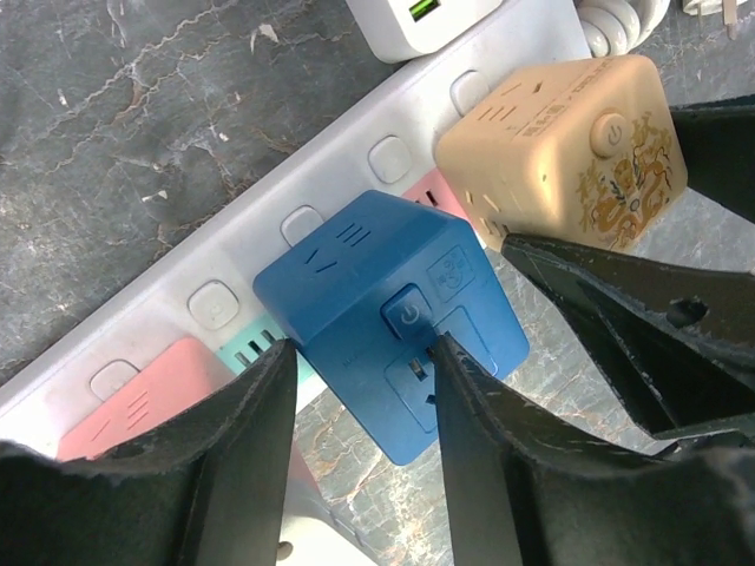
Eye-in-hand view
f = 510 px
Input: Give the along-axis distance from the fingertip plane to the white adapter at (408, 26).
Output: approx. 4.1 in
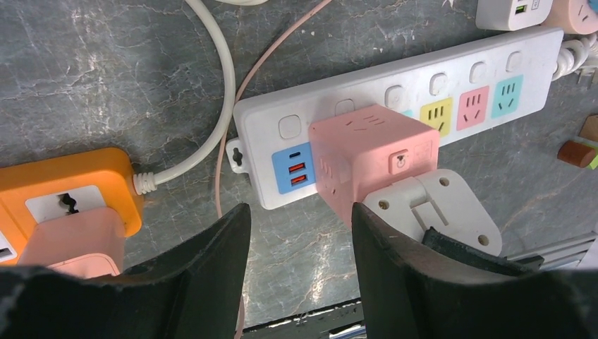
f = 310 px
Input: Give the along-axis distance from the fingertip plane to the white plug at (503, 14).
Output: approx. 6.6 in
